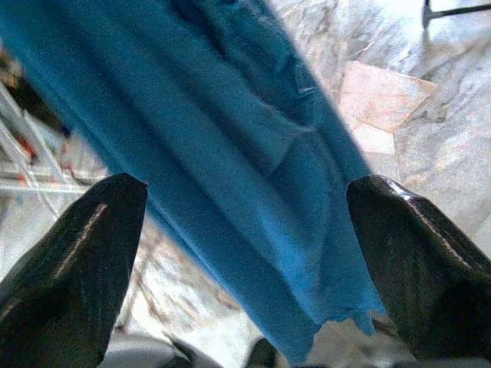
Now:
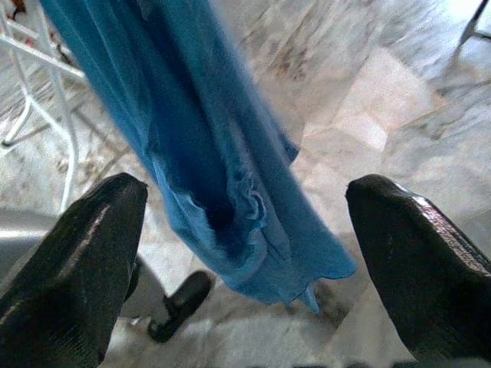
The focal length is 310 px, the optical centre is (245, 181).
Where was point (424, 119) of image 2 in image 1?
[422, 107]
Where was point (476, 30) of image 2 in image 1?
[434, 10]
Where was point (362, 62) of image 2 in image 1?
[340, 80]
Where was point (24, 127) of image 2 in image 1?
hidden
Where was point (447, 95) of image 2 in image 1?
[434, 77]
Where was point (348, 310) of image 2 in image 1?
hidden
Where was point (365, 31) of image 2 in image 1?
[332, 53]
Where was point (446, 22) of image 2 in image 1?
[402, 18]
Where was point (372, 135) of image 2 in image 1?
[377, 141]
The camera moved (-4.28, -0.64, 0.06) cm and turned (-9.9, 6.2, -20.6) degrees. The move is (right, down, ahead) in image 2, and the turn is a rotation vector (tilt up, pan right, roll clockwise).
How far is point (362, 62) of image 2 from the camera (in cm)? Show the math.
In image 1: (340, 80)
Lens distortion: small
Without the rotation = (340, 80) rotated by (9.9, -6.2, 20.6) degrees = (349, 59)
Shift in x = 349 - 362 = -13 px
Pixels from centre = 349 - 245 = 104 px
Depth = (focal length × move right - pixels from centre × move ahead) / shift = (310 × (-4.28) - 104 × 0.06) / (-13) = (-1326.8 - 6.24) / (-13) = -1333.04 / (-13) = 102.5 cm
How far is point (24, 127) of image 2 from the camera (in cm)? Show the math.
In image 1: hidden, so can't triangulate
Depth ≈ 124.2 cm
